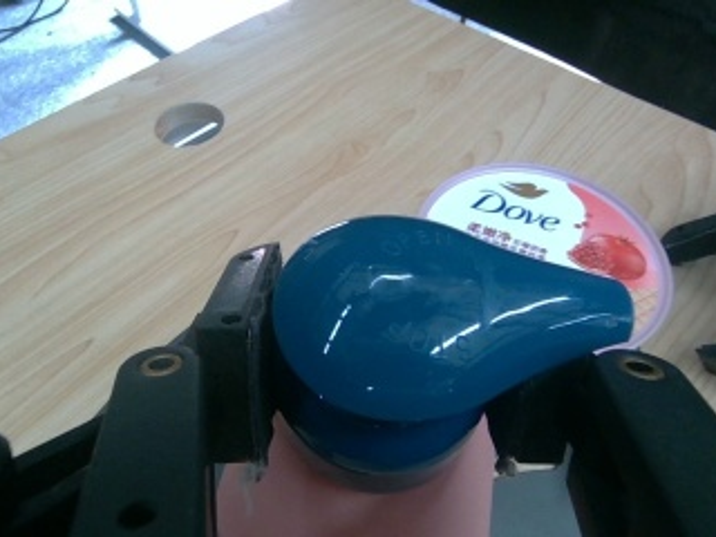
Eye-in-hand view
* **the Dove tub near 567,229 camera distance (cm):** 20
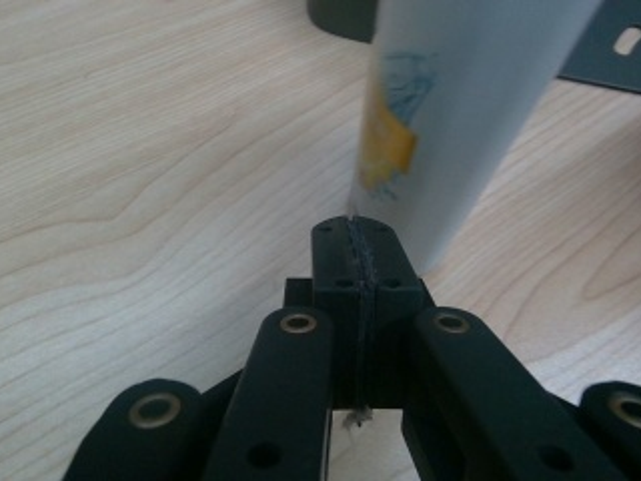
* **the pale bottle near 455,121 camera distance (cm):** 9
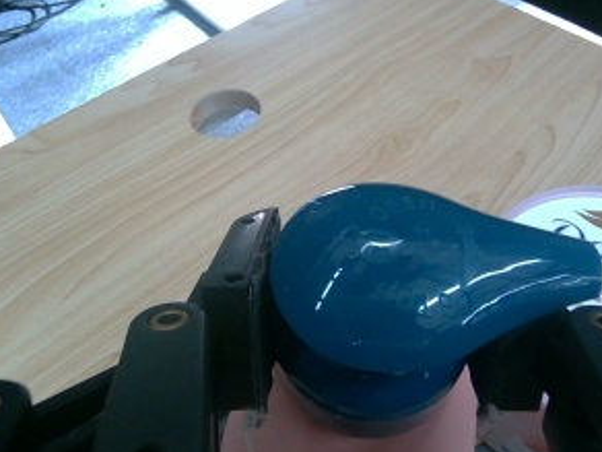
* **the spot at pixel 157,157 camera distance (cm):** 30
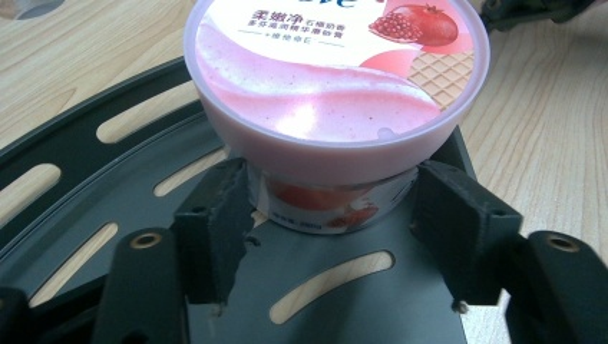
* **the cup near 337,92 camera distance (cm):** 9
